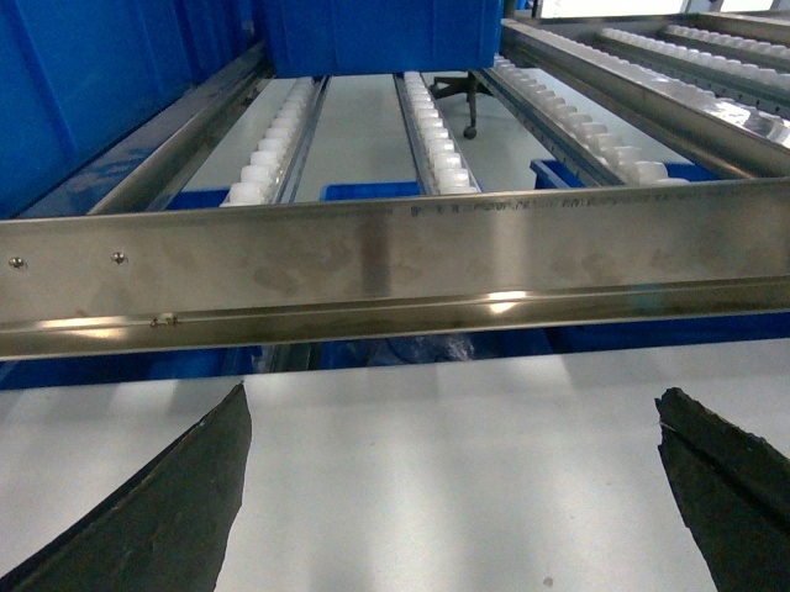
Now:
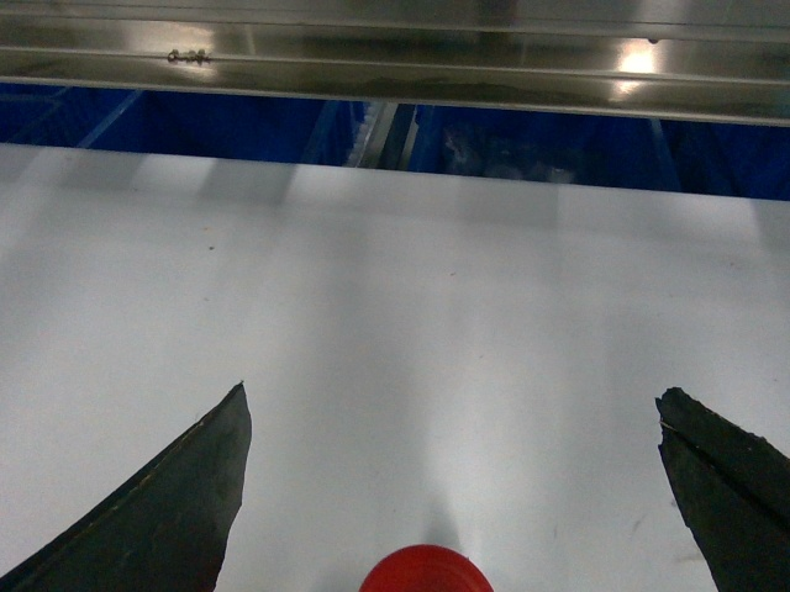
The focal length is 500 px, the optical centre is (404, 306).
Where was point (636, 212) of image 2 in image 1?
[490, 376]
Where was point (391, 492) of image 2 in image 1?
out of view
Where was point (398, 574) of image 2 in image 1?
out of view
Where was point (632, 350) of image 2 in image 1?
[502, 478]
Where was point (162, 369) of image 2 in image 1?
hidden
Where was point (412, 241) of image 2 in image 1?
[337, 422]
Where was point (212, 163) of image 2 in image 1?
[175, 383]
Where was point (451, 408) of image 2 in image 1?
[384, 547]
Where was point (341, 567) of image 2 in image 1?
out of view
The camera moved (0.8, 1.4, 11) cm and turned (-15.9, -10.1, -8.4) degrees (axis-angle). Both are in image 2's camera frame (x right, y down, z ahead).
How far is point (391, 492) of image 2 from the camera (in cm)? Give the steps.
Match in image 1: out of view, so can't triangulate
Depth ≈ 20.5 cm
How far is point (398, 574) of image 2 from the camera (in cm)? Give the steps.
Match in image 1: out of view, so can't triangulate
Depth ≈ 12.6 cm
